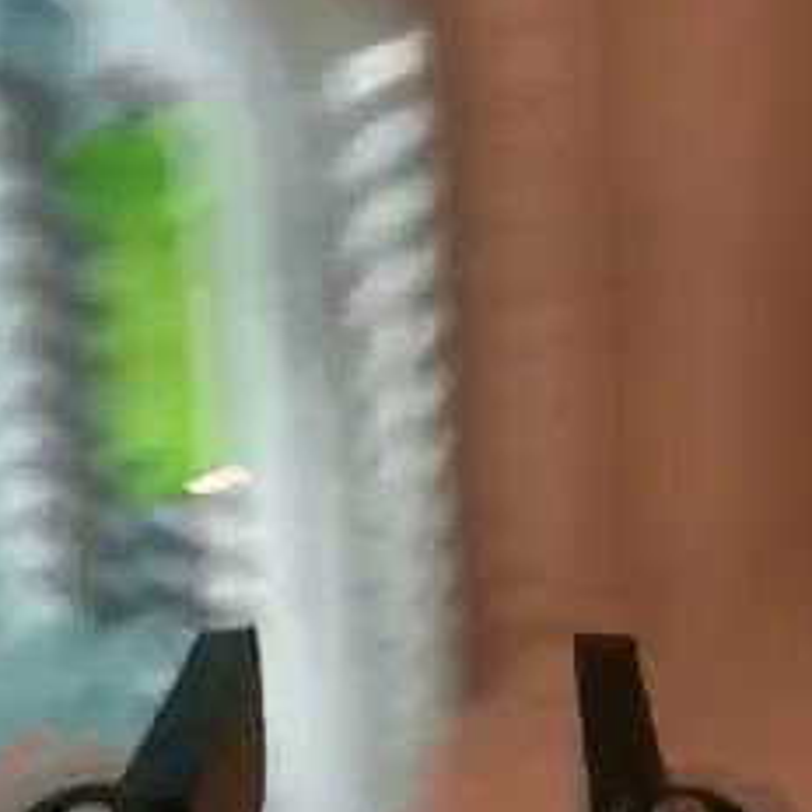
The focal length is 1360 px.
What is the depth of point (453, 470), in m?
0.423
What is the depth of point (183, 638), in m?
0.465
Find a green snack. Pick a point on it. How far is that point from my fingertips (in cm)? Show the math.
Where the fingertips would meet: pixel (420, 694), depth ≈ 15.6 cm
Green snack: pixel (134, 197), depth ≈ 39.0 cm
Forward = object depth − fingertip depth = 39.0 − 15.6 = 23.4 cm
Right of the fingertips ≈ -9.5 cm
Down from the fingertips ≈ -6.1 cm
Straight-line distance = √(forward² + right² + down²) = √(23.4² + (-9.5)² + (-6.1)²) = 26.0 cm
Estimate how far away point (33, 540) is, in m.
0.469
